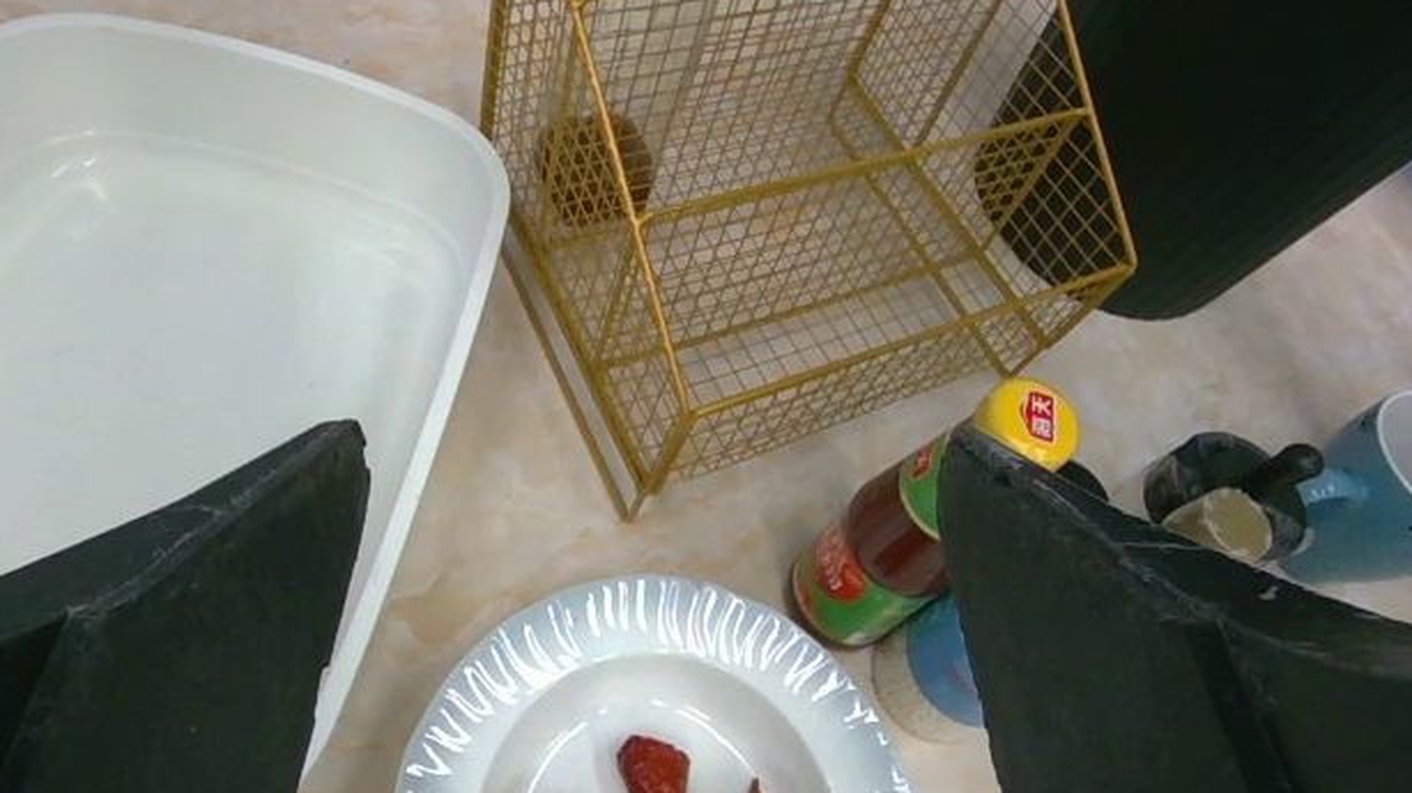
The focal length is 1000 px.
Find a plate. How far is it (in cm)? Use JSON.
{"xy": [663, 658], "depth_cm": 42.2}
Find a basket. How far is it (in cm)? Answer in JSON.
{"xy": [771, 279], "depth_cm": 58.8}
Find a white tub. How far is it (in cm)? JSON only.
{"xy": [134, 260], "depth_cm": 50.6}
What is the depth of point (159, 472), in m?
0.451
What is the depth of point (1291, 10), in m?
0.439
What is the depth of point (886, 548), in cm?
39.2
